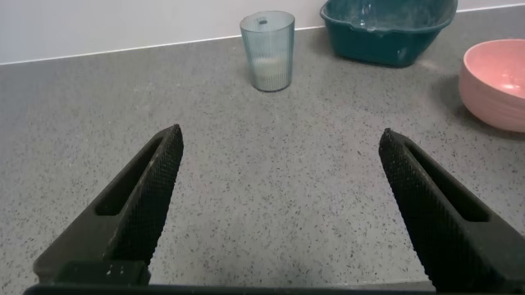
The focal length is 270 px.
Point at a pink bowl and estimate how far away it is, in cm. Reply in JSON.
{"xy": [493, 70], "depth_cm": 36.7}
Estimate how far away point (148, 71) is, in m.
0.559
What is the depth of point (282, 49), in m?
0.403
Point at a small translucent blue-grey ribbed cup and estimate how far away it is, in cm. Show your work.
Pixel: (276, 68)
Edge pixels: (245, 51), (292, 51)
Apparent size = 292 - 245 = 47 px
True size ≈ 7.3 cm
Depth = focal length * true size / apparent size = 270 * 7.3 / 47 = 41.9 cm
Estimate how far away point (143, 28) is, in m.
0.620
